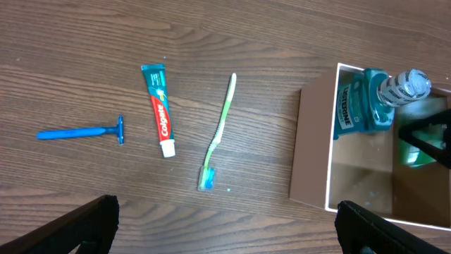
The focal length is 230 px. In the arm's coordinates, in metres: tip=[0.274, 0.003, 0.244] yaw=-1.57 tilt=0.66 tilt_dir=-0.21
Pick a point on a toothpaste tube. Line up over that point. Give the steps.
Toothpaste tube: pixel (153, 71)
Going straight down, the gripper lands at: (197, 182)
Error right in the picture ≈ -0.071 m
Error up in the picture ≈ 0.164 m
Picture right, in the arm's axes = (cos(yaw), sin(yaw)) = (cos(-1.57), sin(-1.57)) = (0.001, -1.000)
Picture up, in the arm's axes = (-sin(yaw), cos(yaw)) = (1.000, 0.001)
Move = error right · picture right + error up · picture up = -0.071 · (0.001, -1.000) + 0.164 · (1.000, 0.001) = (0.164, 0.071) m
Target = tip + move = (0.274, 0.003) + (0.164, 0.071) = (0.438, 0.074) m
Distance to move = √(0.164² + 0.071²) = 0.179 m
Lined up already (within 0.02 m)? 0.179 ≥ 0.02, so no
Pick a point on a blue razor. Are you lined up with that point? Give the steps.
Blue razor: pixel (85, 132)
Going straight down, the gripper lands at: (197, 182)
Error right in the picture ≈ -0.156 m
Error up in the picture ≈ 0.065 m
Picture right, in the arm's axes = (cos(yaw), sin(yaw)) = (cos(-1.57), sin(-1.57)) = (0.001, -1.000)
Picture up, in the arm's axes = (-sin(yaw), cos(yaw)) = (1.000, 0.001)
Move = error right · picture right + error up · picture up = -0.156 · (0.001, -1.000) + 0.065 · (1.000, 0.001) = (0.065, 0.156) m
Target = tip + move = (0.274, 0.003) + (0.065, 0.156) = (0.339, 0.159) m
Distance to move = √(0.065² + 0.156²) = 0.169 m
Lined up (within 0.02 m)? 0.169 ≥ 0.02, so no
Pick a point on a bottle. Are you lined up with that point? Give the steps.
Bottle: pixel (376, 92)
Going straight down, the gripper lands at: (197, 182)
Error right in the picture ≈ 0.190 m
Error up in the picture ≈ 0.103 m
Picture right, in the arm's axes = (cos(yaw), sin(yaw)) = (cos(-1.57), sin(-1.57)) = (0.001, -1.000)
Picture up, in the arm's axes = (-sin(yaw), cos(yaw)) = (1.000, 0.001)
Move = error right · picture right + error up · picture up = 0.190 · (0.001, -1.000) + 0.103 · (1.000, 0.001) = (0.103, -0.190) m
Target = tip + move = (0.274, 0.003) + (0.103, -0.190) = (0.377, -0.187) m
Distance to move = √(0.103² + (-0.190)²) = 0.216 m
Lined up (within 0.02 m)? 0.216 ≥ 0.02, so no
